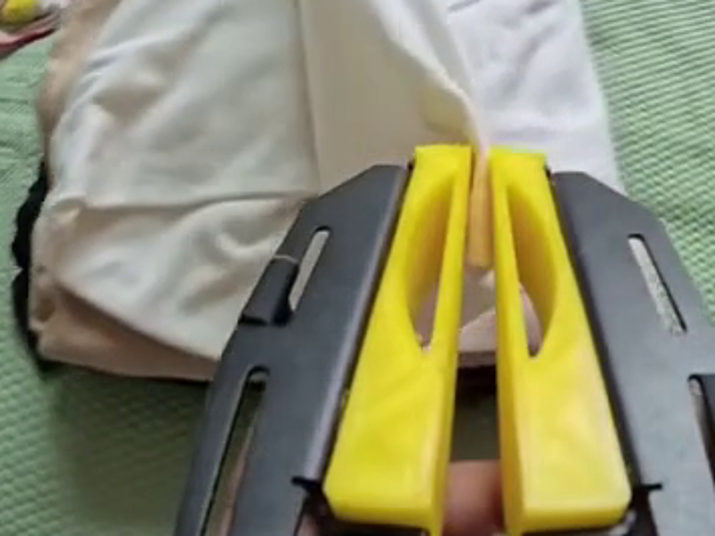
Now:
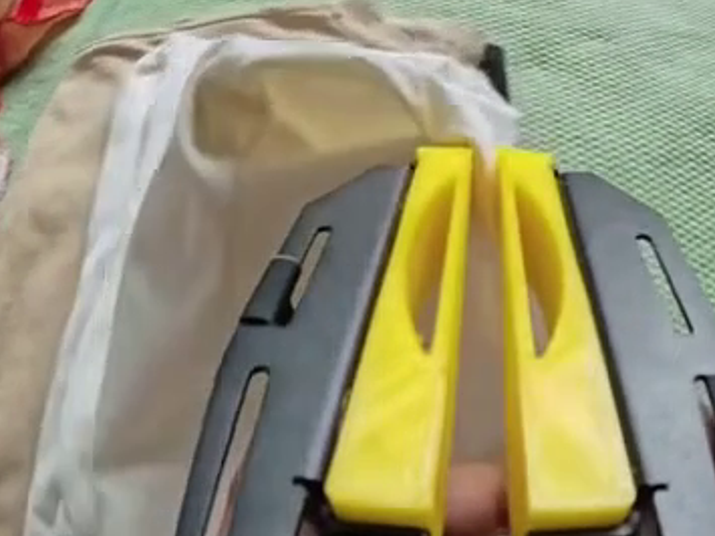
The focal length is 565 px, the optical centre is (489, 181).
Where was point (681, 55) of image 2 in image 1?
out of view
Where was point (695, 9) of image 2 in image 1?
out of view
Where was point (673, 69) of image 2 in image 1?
out of view
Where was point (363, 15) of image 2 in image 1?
out of view
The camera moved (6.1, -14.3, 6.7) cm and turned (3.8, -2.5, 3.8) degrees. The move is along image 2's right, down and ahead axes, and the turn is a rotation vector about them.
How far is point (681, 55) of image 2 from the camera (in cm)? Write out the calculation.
Same point in image 1: out of view, so can't triangulate
Estimated depth ≈ 57.2 cm
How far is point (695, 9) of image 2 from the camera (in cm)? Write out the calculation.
Same point in image 1: out of view, so can't triangulate
Estimated depth ≈ 63.0 cm
